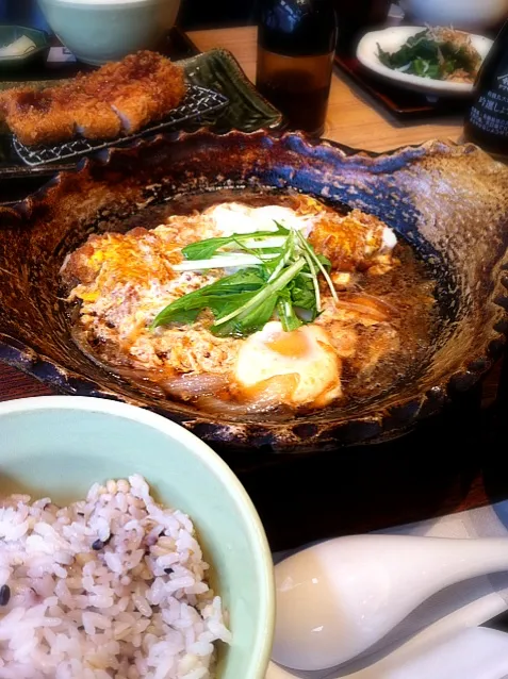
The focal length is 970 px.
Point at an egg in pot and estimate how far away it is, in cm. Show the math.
Position in the image: (289, 366)
Edge pixels: (236, 358), (340, 374)
Size in the image = sqrt((340 - 236)**2 + (374 - 358)**2) = 105 px
Actual size ~ 5.2 cm
Depth = focal length * actual size / size in the image = 970 * 5.2 / 105 = 48.0 cm
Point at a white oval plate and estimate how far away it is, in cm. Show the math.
Position in the image: (408, 79)
Edge pixels: (357, 47), (472, 85)
Size in the image = sqrt((472 - 357)**2 + (85 - 47)**2) = 121 px
Actual size ~ 9.9 cm
Depth = focal length * actual size / size in the image = 970 * 9.9 / 121 = 79.4 cm
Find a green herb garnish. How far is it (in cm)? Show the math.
Position in the image: (254, 284)
Edge pixels: (158, 314), (330, 267)
Size in the image = sqrt((330 - 158)**2 + (314 - 267)**2) = 178 px
Actual size ~ 9.5 cm
Depth = focal length * actual size / size in the image = 970 * 9.5 / 178 = 51.8 cm
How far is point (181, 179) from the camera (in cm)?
59.5
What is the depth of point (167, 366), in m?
0.489
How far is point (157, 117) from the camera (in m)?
0.674
